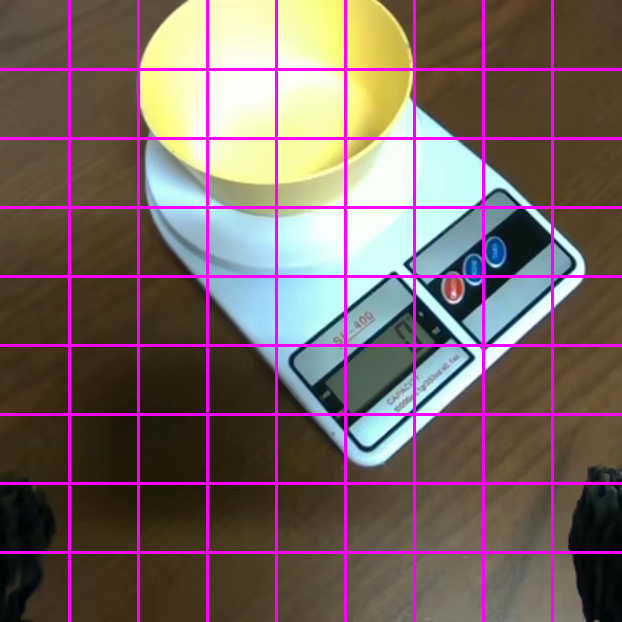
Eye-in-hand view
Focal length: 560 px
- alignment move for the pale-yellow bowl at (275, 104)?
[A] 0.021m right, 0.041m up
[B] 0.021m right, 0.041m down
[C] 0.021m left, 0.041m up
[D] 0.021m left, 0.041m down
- C
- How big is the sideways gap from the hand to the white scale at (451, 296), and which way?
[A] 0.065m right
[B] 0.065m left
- A
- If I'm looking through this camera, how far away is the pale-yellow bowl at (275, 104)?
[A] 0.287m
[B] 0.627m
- A
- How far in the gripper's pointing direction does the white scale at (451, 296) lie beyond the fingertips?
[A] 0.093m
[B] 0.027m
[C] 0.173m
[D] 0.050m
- C
